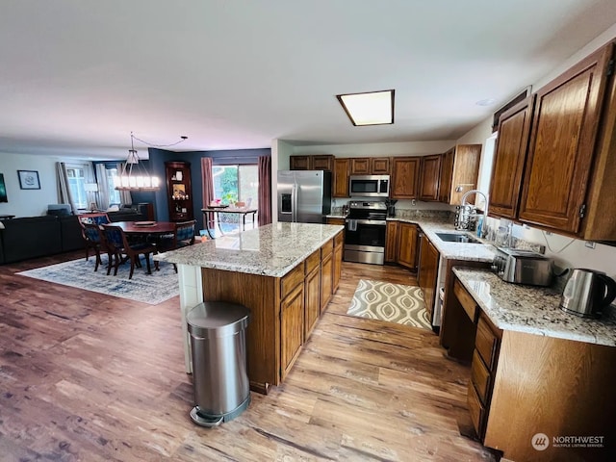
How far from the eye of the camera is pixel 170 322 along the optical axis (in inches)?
114

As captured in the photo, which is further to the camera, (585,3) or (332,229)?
(332,229)

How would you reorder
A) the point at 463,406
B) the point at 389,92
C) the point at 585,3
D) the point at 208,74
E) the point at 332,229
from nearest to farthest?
the point at 585,3 < the point at 463,406 < the point at 208,74 < the point at 389,92 < the point at 332,229

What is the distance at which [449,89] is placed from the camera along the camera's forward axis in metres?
2.40

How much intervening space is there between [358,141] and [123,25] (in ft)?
14.1

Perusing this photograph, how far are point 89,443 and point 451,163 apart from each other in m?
4.66

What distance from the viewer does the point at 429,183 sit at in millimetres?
4742

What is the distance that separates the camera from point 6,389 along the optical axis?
191 cm

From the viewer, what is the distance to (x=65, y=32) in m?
1.57

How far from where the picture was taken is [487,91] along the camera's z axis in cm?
246

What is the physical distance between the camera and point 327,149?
5738 mm

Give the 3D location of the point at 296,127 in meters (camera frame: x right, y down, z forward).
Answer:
(-0.17, -1.63, 4.07)

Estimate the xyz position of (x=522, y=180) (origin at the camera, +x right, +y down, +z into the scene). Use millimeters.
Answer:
(1394, -329, 1680)

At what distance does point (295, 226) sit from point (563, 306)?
2708 mm

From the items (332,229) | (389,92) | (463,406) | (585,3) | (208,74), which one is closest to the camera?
(585,3)

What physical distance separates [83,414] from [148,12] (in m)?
2.51

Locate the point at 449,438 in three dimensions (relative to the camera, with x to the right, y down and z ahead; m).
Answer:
(0.87, 1.27, 1.58)

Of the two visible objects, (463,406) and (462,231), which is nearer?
(463,406)

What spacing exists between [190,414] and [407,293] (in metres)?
3.02

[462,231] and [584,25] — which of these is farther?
[462,231]

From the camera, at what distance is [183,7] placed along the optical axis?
1.34 m

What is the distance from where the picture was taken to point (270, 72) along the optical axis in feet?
6.93

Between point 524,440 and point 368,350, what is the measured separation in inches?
47.9
